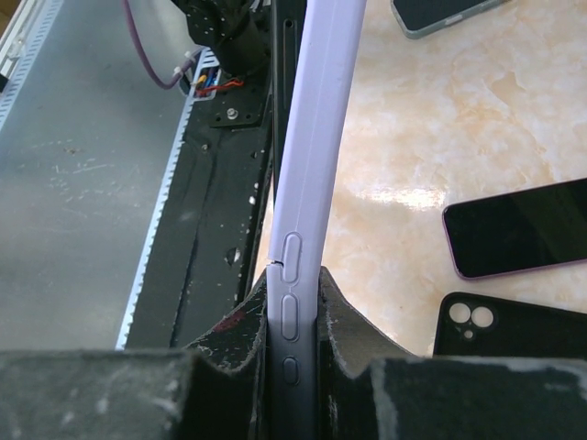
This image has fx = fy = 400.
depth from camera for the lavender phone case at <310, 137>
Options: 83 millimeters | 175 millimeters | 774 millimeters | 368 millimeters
83 millimeters
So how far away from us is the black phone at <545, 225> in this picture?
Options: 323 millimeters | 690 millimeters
323 millimeters
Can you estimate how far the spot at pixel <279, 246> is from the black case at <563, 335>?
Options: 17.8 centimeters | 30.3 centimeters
30.3 centimeters
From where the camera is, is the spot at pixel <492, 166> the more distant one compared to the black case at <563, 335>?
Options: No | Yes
Yes
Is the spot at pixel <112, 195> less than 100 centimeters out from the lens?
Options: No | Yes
Yes
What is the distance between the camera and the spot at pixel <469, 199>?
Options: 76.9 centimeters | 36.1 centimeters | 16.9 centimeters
36.1 centimeters
